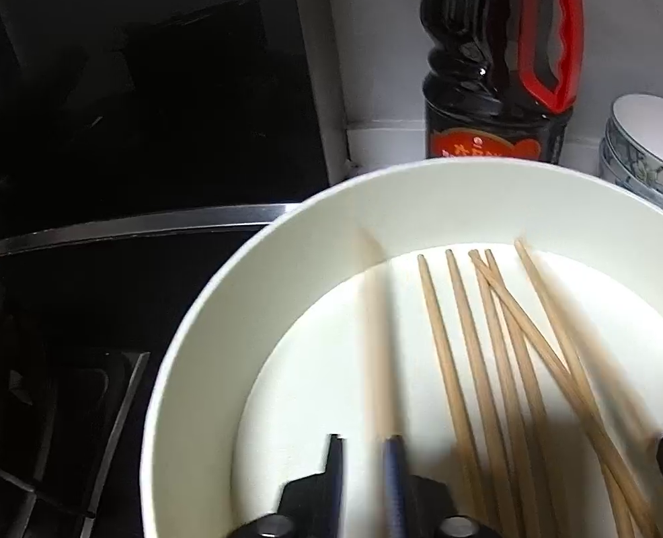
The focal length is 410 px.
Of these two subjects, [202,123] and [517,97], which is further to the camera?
[202,123]

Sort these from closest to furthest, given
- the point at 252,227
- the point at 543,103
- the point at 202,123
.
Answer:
the point at 543,103
the point at 202,123
the point at 252,227

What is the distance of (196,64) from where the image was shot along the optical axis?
251mm

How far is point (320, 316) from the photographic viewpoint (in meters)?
0.224

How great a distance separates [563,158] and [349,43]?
7.96 inches

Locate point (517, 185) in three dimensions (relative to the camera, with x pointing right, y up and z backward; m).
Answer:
(0.104, 0.052, -0.217)

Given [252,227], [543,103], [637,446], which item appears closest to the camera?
[637,446]

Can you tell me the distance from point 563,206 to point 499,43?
0.102 meters

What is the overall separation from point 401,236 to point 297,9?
15.6cm

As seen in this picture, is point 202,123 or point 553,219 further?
point 202,123

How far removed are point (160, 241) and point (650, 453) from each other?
0.389m

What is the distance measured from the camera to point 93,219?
1.241 ft

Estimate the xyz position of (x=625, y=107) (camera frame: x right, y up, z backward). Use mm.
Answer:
(213, 135, -238)

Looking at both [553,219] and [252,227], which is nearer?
[553,219]

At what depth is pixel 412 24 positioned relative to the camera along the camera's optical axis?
0.283 metres

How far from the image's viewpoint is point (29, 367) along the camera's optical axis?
0.683 ft

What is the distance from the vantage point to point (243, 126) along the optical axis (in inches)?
11.20

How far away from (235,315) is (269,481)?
77mm

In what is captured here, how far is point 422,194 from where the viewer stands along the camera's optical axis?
225 millimetres

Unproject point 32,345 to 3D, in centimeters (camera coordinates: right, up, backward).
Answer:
(-20.4, -4.0, -22.3)

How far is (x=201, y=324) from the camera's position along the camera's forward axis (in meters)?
0.167

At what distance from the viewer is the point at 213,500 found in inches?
5.84

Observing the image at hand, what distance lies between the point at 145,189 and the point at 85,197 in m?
0.080
